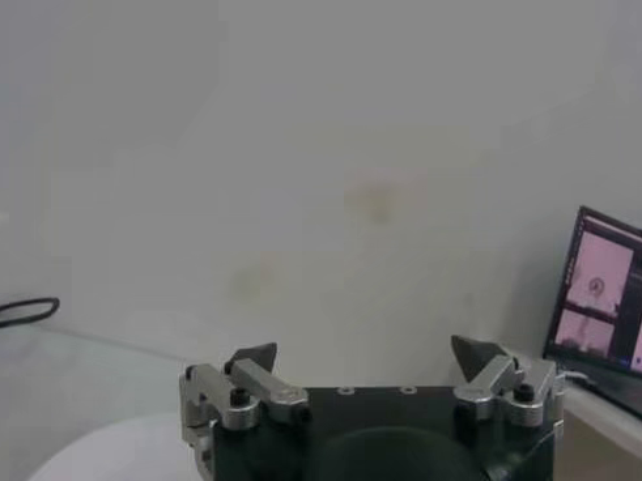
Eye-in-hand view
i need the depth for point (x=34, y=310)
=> 62.2 cm
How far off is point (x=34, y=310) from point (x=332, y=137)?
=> 49.6 cm
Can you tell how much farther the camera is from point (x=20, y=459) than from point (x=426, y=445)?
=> 23.1 cm
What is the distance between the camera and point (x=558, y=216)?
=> 75.5 cm
